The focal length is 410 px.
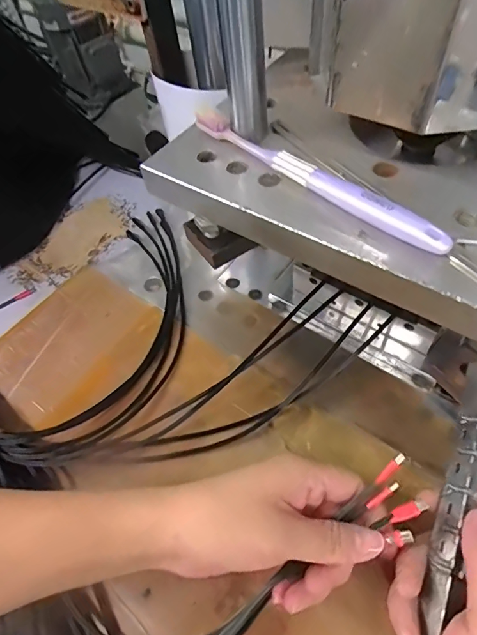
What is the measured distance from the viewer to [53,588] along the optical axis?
25.3cm

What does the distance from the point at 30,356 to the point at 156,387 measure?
14.4cm

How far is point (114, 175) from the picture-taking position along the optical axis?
0.654 m

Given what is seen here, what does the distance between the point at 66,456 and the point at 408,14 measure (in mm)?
352

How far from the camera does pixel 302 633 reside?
0.885 feet

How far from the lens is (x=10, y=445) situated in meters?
0.330

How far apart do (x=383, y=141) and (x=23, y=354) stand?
0.387m

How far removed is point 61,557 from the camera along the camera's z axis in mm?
242

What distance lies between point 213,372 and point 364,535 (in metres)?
0.196

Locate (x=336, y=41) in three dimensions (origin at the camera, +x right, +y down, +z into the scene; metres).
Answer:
(0.046, -0.128, 0.192)

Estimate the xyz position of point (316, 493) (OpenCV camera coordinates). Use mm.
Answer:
(48, 110, 257)

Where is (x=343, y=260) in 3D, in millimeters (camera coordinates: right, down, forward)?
(55, -30, 217)

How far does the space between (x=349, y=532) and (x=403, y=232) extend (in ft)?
0.575

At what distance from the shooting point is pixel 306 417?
0.357m

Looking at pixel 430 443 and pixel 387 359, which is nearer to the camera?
pixel 430 443

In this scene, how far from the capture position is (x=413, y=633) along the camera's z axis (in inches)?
8.76

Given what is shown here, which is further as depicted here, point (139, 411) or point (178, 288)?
point (178, 288)

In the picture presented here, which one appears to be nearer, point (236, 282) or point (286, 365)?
point (286, 365)

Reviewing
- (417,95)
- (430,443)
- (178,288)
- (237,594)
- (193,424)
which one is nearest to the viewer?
(417,95)

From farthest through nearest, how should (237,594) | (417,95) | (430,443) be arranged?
(430,443) → (237,594) → (417,95)

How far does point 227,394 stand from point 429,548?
0.191 meters

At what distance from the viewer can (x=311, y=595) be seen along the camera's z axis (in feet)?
0.798

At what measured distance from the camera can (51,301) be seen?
17.92 inches
